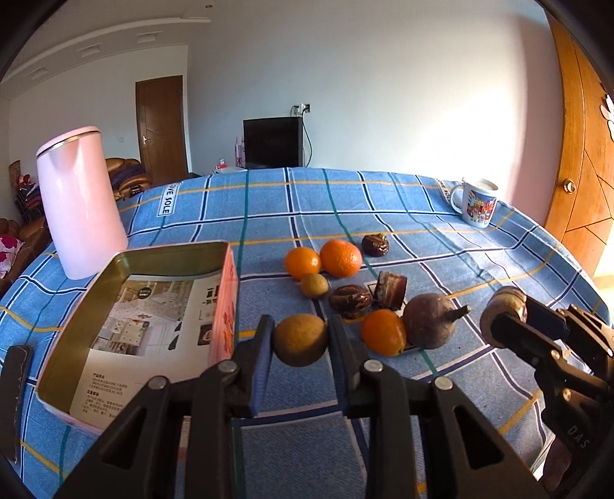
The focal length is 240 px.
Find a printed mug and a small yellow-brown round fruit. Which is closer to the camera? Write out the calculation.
Printed mug: pixel (478, 205), depth ≈ 38.4 cm
Small yellow-brown round fruit: pixel (300, 340), depth ≈ 10.3 cm
Compare the depths: 10.3 < 38.4
Answer: small yellow-brown round fruit
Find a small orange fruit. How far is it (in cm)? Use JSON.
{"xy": [383, 332], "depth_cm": 16.6}
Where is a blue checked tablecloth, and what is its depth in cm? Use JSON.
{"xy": [269, 214], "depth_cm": 38.8}
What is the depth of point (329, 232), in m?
0.351
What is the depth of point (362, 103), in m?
1.196
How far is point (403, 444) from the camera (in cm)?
4.3
